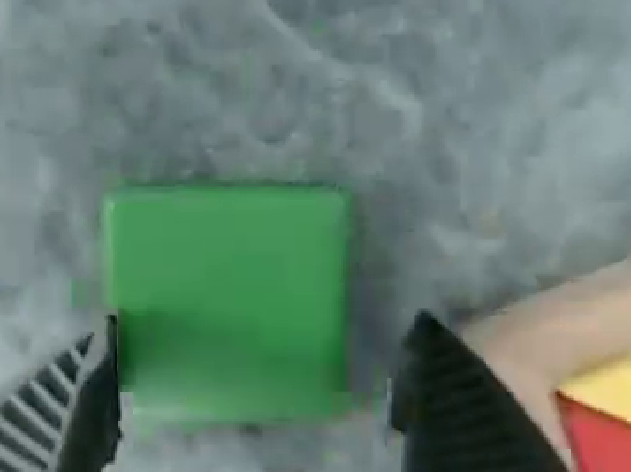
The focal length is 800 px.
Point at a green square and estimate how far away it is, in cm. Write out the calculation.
Pixel: (225, 276)
Edge pixels: (108, 304), (345, 304)
Size in the image = 345 − 108 = 237 px
Real size ≈ 3.5 cm
Depth = focal length × real size ÷ size in the image = 800 × 3.5 ÷ 237 = 11.8 cm
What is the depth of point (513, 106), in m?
0.117
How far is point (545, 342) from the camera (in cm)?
11.7
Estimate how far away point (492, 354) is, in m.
0.118
